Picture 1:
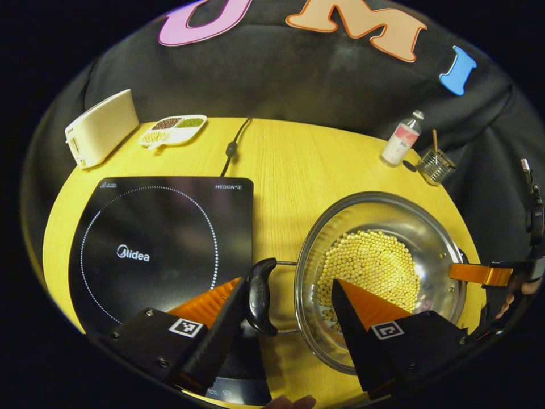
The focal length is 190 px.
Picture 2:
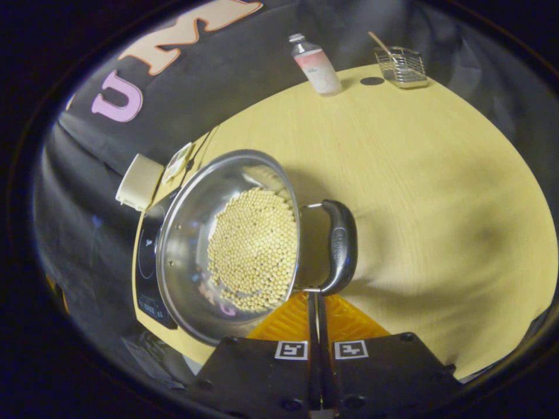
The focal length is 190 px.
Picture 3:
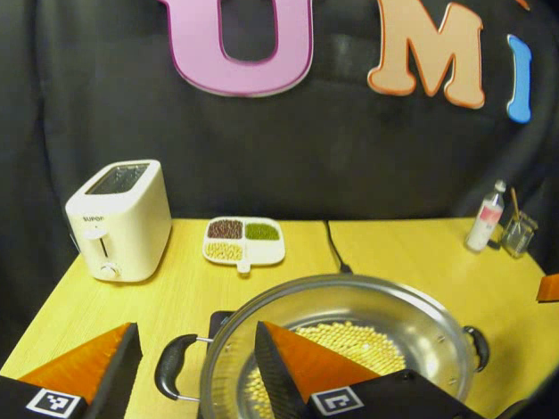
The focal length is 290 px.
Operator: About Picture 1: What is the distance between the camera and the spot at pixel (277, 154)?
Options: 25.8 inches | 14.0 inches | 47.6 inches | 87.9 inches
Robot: 14.0 inches
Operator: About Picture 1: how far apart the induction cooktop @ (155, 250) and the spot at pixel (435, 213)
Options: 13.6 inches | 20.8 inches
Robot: 20.8 inches
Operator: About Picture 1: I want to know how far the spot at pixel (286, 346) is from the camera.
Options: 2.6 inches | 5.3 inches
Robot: 5.3 inches
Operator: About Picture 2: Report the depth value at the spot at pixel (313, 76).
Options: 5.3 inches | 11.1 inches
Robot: 11.1 inches
